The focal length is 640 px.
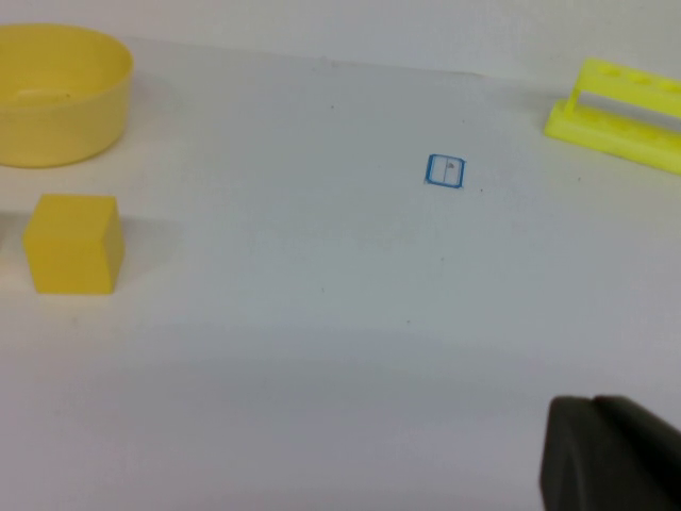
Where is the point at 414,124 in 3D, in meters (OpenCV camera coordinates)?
(0.064, -0.108, 0.498)

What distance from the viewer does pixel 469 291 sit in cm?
36.1

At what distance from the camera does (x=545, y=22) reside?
54.1cm

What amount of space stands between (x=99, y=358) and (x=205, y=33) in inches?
13.94

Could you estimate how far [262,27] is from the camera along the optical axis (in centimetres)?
55.3

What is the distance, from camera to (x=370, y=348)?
1.058ft

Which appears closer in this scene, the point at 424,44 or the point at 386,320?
the point at 386,320

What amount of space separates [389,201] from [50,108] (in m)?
0.211

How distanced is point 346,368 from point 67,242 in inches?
5.74

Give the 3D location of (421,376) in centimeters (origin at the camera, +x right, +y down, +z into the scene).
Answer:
(4.4, 5.6, 31.3)

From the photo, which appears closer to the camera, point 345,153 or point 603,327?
point 603,327

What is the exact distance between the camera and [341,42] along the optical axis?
55.8 cm

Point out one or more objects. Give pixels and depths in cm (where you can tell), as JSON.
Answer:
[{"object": "yellow bowl", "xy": [53, 96]}, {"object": "small blue label", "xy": [446, 171], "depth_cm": 44.8}, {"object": "outer yellow cube", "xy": [73, 243], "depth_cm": 30.6}]

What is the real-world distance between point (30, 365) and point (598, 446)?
0.873 ft

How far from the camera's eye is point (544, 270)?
0.380m

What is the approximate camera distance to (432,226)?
40.2cm

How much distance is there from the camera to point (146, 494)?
25.5 centimetres

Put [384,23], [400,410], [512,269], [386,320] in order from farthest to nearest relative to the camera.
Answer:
[384,23] > [512,269] > [386,320] > [400,410]
